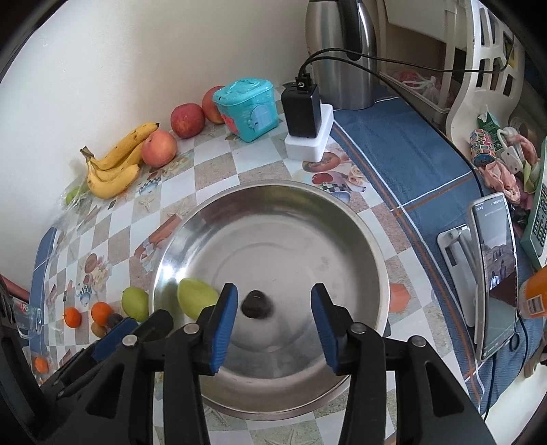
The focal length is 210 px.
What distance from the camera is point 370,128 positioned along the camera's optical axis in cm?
27.7

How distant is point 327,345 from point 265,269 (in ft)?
0.46

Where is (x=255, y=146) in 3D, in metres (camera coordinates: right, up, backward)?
(-0.027, 0.138, -0.305)

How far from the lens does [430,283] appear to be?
0.16 metres

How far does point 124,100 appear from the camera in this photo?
30.8cm

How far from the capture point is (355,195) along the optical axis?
0.747 ft

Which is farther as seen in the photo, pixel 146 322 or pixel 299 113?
pixel 299 113

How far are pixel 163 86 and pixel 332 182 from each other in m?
0.41

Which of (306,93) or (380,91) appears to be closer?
(306,93)

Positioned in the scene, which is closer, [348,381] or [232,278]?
[348,381]

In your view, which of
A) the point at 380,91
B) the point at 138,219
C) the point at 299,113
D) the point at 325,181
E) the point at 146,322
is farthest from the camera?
the point at 380,91

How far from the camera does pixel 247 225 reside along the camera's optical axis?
238mm

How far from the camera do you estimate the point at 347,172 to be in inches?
9.67

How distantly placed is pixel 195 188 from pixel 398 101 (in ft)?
1.38

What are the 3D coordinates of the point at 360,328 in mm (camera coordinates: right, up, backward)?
(36, -38, -75)

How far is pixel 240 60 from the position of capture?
0.33 meters

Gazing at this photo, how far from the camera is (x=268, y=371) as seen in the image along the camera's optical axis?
164 mm

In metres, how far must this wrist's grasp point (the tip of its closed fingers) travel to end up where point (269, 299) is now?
0.07

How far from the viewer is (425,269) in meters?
0.17

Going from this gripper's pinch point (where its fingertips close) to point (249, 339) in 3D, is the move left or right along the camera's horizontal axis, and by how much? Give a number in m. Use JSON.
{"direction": "left", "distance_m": 0.024}

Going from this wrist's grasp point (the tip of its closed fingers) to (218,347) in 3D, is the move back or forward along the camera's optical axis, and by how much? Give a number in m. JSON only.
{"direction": "back", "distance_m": 0.055}

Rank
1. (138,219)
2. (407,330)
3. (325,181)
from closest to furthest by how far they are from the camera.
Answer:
(407,330) → (325,181) → (138,219)

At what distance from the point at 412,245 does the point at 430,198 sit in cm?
7.7

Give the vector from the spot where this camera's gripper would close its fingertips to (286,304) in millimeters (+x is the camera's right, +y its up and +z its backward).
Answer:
(12, -29, -62)

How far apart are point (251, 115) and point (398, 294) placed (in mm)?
294

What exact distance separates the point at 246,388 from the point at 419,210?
26.2 centimetres

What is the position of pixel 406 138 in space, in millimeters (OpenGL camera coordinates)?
(210, 151, -253)
